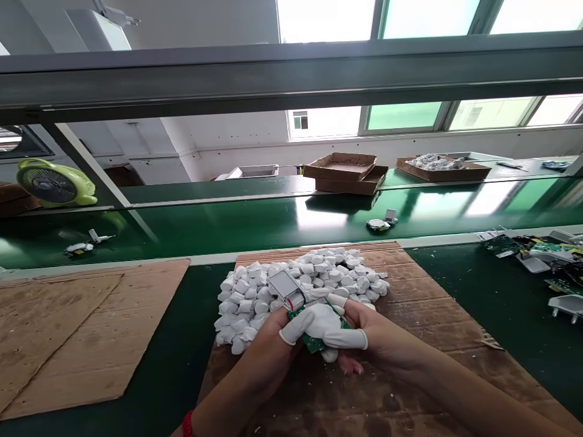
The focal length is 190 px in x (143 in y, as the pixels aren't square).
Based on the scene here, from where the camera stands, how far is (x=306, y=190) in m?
0.99

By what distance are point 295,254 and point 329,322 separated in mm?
253

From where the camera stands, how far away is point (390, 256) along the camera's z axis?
0.42 meters

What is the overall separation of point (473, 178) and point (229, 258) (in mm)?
1101

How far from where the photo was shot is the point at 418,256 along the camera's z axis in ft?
1.36

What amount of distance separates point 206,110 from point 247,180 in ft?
1.96

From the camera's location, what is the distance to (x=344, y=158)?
107.5cm

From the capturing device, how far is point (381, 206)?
9.064ft

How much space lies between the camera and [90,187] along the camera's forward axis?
2.783 ft

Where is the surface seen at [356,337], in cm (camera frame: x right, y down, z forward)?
(6.0, 14.7, 17.6)

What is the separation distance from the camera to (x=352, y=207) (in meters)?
0.82

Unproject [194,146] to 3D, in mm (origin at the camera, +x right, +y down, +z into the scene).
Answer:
(-988, -970, 1944)

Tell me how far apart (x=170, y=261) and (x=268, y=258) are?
23.4 centimetres

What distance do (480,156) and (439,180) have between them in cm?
103.0

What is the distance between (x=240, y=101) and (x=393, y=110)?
2.17 meters

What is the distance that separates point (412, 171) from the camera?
992mm

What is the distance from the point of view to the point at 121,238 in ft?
3.38

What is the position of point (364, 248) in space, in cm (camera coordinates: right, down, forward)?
(17.1, 9.2, 44.1)
